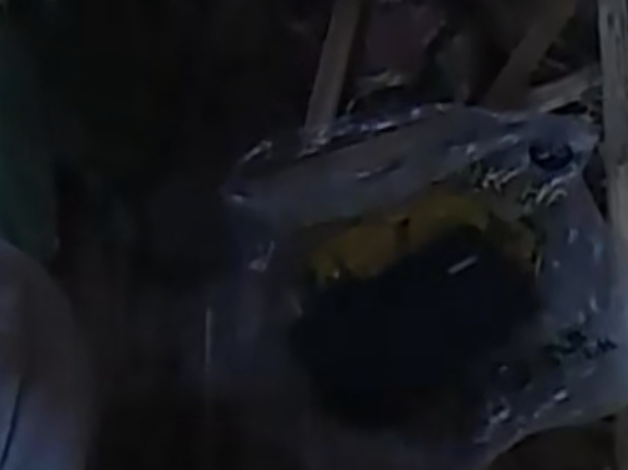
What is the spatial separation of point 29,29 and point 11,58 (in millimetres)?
50

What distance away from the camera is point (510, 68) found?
83.4 centimetres

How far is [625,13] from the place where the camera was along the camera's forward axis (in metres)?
0.859

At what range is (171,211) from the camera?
2.296ft

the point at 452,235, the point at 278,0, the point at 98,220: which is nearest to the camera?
the point at 98,220

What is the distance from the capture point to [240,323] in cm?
71.3

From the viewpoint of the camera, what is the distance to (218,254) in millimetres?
717

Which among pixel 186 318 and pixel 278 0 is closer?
pixel 186 318

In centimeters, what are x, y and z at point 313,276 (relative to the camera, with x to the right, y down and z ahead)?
(-0.1, 2.8, 72.8)

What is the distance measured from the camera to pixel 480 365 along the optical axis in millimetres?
715

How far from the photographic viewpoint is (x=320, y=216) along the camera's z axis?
71.3 centimetres

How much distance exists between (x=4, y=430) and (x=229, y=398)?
290 millimetres

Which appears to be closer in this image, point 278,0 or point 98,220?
point 98,220

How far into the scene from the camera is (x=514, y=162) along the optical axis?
2.508 feet

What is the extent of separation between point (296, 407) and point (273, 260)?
0.096m

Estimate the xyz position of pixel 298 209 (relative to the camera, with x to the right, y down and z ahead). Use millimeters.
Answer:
(-10, -17, 711)

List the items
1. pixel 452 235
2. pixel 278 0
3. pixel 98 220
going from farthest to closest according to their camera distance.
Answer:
pixel 278 0, pixel 452 235, pixel 98 220

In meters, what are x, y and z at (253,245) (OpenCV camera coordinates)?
(-0.040, 0.007, 0.716)

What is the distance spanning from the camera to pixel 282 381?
2.342ft

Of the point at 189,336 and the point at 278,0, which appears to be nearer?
the point at 189,336

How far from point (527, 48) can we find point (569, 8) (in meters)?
0.062

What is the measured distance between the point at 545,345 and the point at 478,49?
0.812 feet

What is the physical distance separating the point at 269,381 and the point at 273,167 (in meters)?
0.147
